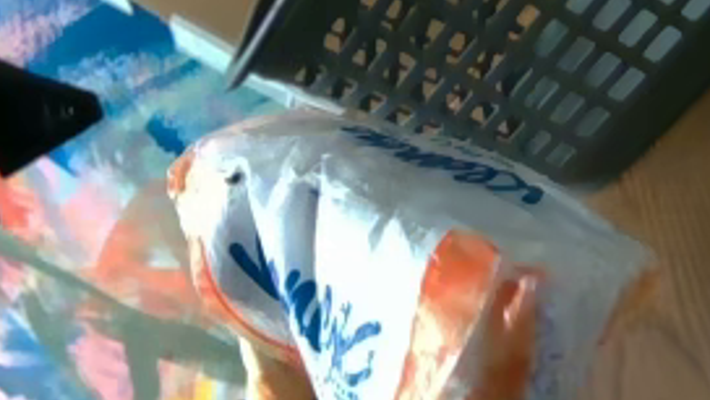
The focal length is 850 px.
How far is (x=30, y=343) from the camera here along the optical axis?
1.297 meters

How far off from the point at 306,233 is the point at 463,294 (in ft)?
0.059

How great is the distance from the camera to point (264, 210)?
81mm

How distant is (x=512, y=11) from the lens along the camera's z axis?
524mm

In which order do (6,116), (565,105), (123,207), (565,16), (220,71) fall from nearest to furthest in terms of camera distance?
1. (6,116)
2. (565,16)
3. (565,105)
4. (220,71)
5. (123,207)

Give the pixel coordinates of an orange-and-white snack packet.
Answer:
(411,304)

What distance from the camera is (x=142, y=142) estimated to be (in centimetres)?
108.7

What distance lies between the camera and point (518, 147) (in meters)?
0.596

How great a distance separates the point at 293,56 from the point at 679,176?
0.867ft

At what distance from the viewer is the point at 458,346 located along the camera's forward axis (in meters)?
0.064

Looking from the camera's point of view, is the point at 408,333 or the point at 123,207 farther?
the point at 123,207

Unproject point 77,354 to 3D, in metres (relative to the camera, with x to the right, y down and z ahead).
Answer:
(-0.414, 0.229, 1.311)

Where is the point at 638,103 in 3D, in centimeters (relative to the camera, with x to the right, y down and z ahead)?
(19.5, -6.6, 56.8)

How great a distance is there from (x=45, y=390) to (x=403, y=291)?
4.597 ft

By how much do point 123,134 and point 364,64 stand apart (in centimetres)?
60.5

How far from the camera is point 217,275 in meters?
0.087

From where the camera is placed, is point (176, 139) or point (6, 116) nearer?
point (6, 116)

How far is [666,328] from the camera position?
0.493 metres
